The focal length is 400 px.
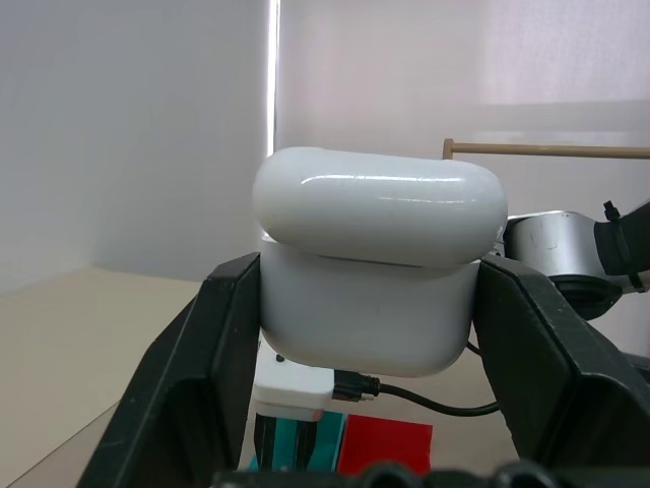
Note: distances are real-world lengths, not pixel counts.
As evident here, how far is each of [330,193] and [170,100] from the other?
933mm

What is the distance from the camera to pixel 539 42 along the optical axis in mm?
877

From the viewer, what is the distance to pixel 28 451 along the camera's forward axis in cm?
33.1

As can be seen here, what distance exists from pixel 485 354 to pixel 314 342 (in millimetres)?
39

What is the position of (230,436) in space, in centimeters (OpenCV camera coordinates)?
(-1.7, 3.3, 6.9)

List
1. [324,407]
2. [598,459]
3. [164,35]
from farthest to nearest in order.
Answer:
[164,35] → [324,407] → [598,459]

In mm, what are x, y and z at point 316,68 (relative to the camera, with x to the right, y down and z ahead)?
(-22, -430, 967)

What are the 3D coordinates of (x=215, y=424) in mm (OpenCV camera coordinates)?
(-18, 30, 66)

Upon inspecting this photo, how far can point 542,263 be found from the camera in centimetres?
27.0

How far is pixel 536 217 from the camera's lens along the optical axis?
0.934 ft

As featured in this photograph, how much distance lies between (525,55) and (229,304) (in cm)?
103.3

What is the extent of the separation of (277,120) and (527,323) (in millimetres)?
992

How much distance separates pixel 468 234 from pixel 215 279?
5.1cm

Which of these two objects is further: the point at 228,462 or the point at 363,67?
the point at 363,67

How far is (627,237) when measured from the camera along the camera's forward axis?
262 millimetres

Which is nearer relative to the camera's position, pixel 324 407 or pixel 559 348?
pixel 559 348

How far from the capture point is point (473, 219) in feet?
0.24

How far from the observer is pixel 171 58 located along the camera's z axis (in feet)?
2.85

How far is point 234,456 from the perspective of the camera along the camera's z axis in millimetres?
72

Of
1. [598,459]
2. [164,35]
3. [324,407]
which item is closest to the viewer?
[598,459]

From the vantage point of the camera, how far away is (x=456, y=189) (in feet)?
0.25

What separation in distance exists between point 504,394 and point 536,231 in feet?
0.77
